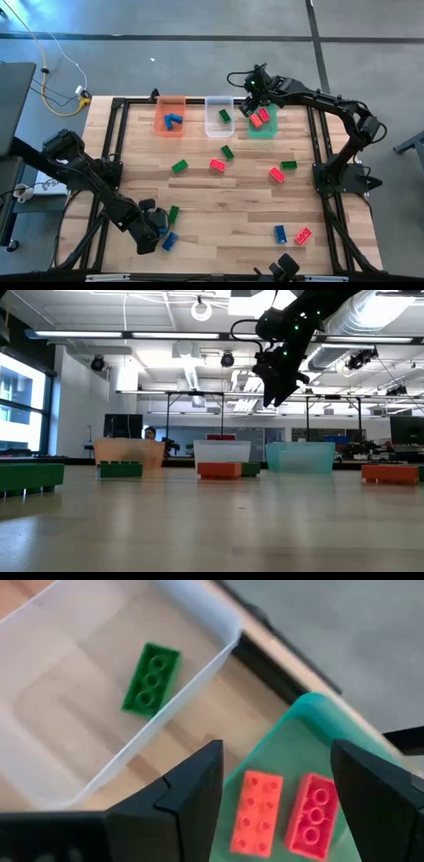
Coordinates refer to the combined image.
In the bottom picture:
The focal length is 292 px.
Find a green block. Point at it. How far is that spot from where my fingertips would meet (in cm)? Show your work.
Where the fingertips would meet: at (280, 750), depth ≈ 10.9 cm
Green block: at (150, 678), depth ≈ 25.0 cm
Ahead = object depth - fingertip depth = 25.0 - 10.9 = 14.1 cm
Right of the fingertips ≈ -9.8 cm
Down from the fingertips ≈ -3.8 cm
Distance = √(ahead² + right² + down²) = √(14.1² + (-9.8)² + (-3.8)²) = 17.6 cm
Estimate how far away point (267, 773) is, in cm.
26.7
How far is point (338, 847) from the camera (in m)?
0.262
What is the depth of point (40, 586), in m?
0.276
